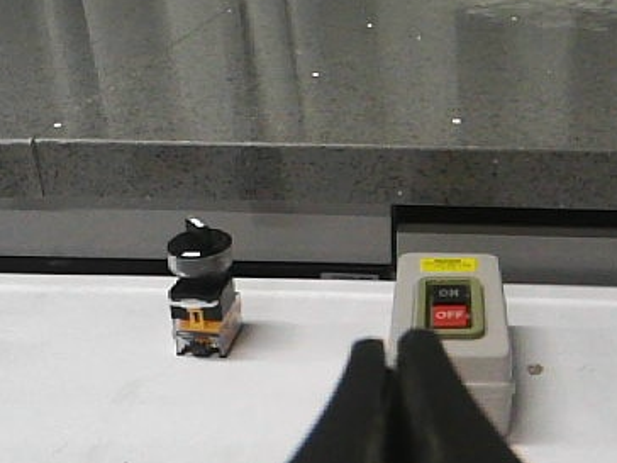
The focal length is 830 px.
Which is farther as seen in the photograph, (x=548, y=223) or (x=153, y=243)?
(x=153, y=243)

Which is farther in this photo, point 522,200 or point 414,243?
point 414,243

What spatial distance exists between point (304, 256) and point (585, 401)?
0.208 metres

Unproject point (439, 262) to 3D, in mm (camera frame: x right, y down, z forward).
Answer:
(72, 17, 456)

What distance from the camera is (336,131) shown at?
531 mm

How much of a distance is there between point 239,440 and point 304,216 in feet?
0.552

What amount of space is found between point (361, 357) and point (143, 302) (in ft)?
1.474

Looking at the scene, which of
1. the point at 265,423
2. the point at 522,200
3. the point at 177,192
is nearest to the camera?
the point at 265,423

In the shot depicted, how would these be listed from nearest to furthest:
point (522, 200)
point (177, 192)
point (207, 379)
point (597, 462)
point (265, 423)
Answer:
point (597, 462) < point (265, 423) < point (207, 379) < point (522, 200) < point (177, 192)

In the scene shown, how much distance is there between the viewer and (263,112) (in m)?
0.572

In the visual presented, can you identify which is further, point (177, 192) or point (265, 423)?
point (177, 192)

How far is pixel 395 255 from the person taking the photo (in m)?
0.549

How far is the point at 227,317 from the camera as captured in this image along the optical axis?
477mm

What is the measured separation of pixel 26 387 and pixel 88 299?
9.1cm

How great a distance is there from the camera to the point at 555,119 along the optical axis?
0.533m

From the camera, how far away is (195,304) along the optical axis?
1.510 feet

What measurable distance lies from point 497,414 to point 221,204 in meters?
0.232

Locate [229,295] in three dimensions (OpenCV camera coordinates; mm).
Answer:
(-43, 36, 477)

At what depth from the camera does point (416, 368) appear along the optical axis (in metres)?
0.100

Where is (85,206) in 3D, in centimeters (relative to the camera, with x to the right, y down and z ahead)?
(-14.3, -1.7, 55.8)

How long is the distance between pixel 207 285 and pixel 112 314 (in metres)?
0.093

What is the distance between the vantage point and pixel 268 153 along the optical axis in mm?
513

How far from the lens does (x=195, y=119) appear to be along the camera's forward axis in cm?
56.6
